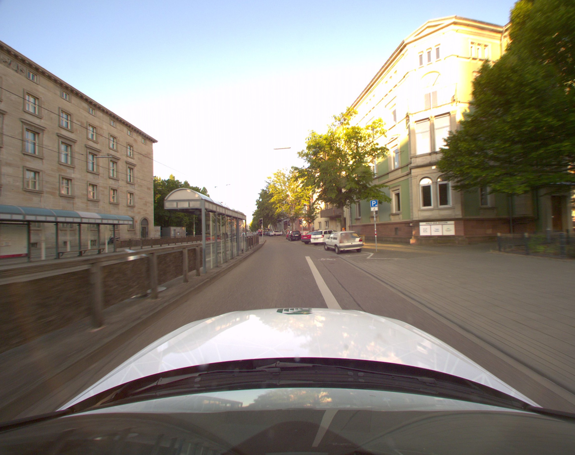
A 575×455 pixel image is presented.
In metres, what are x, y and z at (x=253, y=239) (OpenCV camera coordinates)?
(-3.38, 1.15, 19.14)

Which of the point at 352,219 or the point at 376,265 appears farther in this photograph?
the point at 352,219

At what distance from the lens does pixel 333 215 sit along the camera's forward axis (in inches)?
1164

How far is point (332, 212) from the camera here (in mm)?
29739

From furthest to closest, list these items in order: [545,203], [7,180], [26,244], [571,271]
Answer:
[7,180]
[545,203]
[26,244]
[571,271]

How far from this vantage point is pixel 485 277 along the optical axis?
19.4 ft

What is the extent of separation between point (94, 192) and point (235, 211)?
1221 inches

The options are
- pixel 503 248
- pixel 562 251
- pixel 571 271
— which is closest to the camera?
pixel 571 271

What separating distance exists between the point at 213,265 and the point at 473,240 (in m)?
17.4

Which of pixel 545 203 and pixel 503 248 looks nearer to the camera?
pixel 503 248

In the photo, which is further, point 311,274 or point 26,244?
point 26,244

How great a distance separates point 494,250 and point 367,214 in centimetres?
1360

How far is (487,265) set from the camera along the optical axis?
294 inches

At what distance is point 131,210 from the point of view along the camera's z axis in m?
37.1

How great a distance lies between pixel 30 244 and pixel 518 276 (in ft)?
71.7

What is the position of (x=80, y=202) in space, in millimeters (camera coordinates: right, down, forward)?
(-27936, -3072, 28514)

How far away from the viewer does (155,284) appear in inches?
180

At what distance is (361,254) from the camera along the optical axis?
41.9 feet

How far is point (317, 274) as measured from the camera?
7494mm

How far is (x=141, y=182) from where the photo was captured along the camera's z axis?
1569 inches

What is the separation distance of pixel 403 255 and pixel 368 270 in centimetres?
455

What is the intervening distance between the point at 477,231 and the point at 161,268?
774 inches

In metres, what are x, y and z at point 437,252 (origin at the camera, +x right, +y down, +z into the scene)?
(7.78, 1.37, 11.44)
